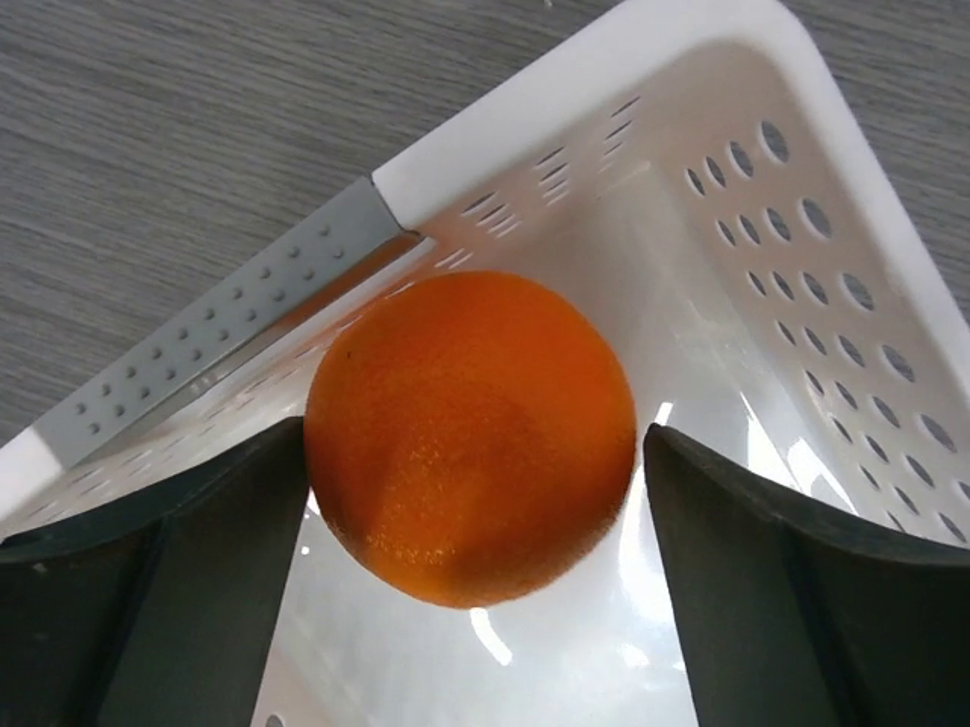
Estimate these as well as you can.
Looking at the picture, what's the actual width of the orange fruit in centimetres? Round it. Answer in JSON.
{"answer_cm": 7}
